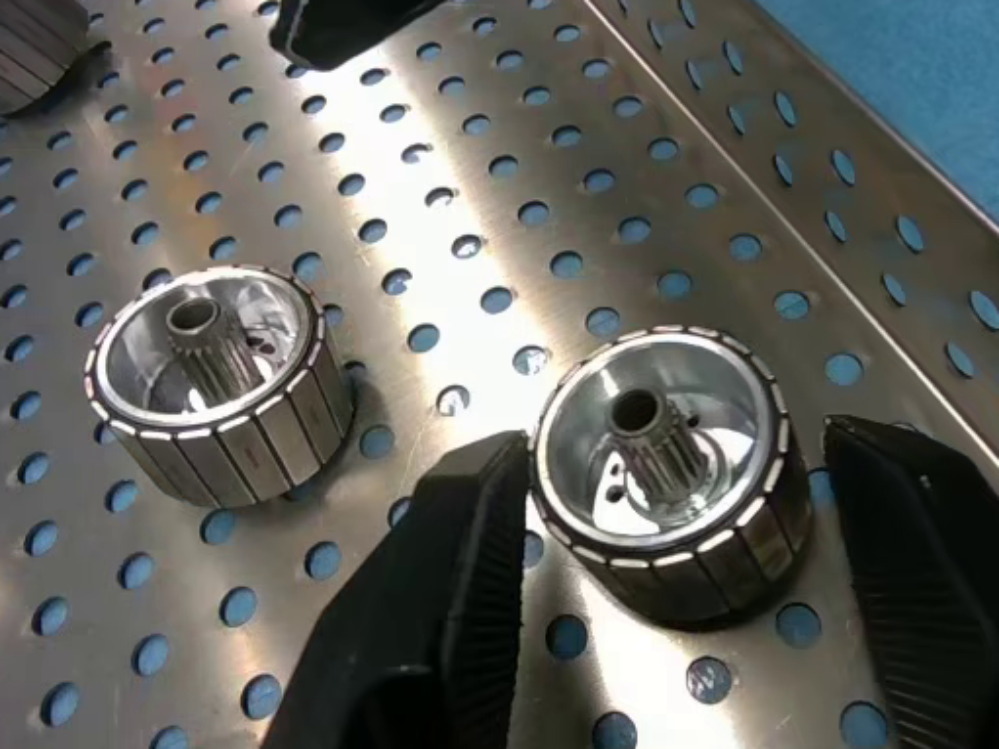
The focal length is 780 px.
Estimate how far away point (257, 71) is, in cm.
18.8
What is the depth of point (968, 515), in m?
0.074
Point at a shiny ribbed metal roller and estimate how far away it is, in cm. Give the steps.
Position in the image: (216, 378)
Opposite edges: (169, 283), (275, 495)
Size in pixels = √((275 − 169)² + (495 − 283)²) = 237 px
Real size ≈ 3.8 cm
Distance from the camera = focal length × real size ÷ size in pixels = 780 × 3.8 ÷ 237 = 12.5 cm
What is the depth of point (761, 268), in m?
0.138
